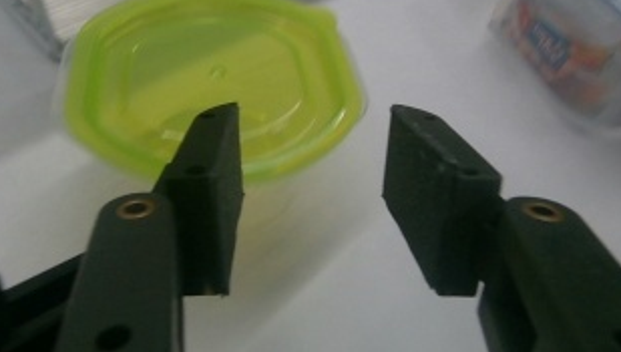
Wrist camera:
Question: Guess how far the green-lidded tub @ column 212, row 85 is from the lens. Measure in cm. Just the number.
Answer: 17.7

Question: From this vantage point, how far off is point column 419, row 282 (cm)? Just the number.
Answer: 19.2

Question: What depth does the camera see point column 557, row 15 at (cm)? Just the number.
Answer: 25.2

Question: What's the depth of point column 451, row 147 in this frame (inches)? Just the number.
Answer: 3.6

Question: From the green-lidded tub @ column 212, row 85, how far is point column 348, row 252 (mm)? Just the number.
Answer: 92

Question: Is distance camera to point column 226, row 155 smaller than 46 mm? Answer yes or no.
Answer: no

